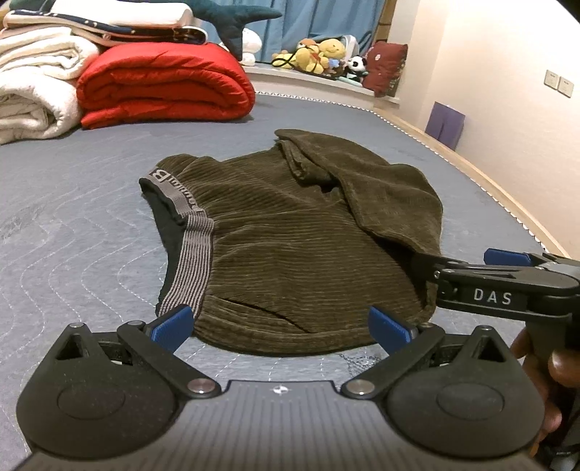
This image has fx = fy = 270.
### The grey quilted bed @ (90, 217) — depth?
14.6 in.

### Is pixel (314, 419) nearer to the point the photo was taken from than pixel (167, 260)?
Yes.

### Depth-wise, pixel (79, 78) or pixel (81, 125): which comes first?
Pixel (79, 78).

